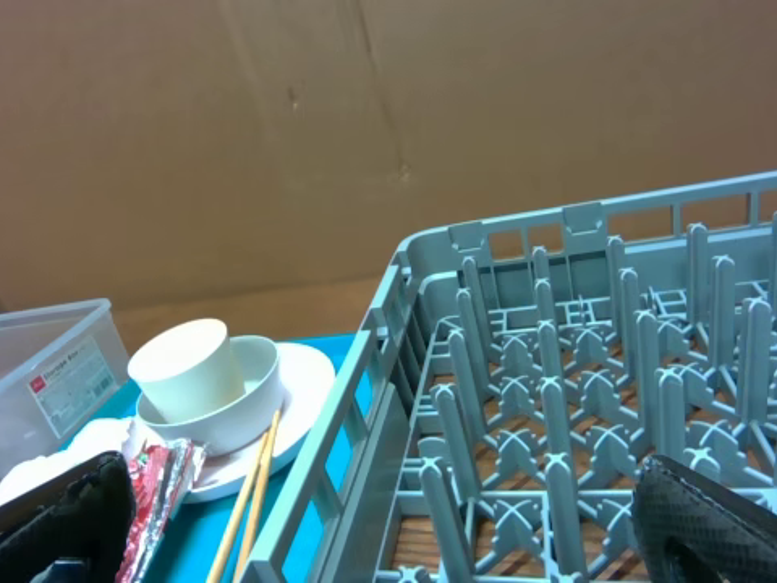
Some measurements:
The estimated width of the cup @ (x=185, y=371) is 0.066 m.
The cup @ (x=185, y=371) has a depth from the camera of 0.363 m.
